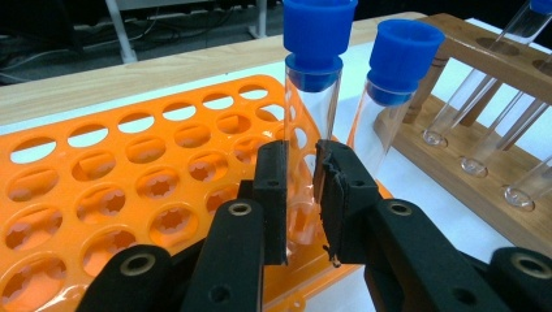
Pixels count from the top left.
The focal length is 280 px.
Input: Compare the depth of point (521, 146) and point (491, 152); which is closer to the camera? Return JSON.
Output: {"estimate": "point (491, 152)"}
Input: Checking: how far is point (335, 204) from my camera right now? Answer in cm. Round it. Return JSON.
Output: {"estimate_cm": 8}
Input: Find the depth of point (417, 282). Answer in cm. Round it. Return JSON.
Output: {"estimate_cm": 5}
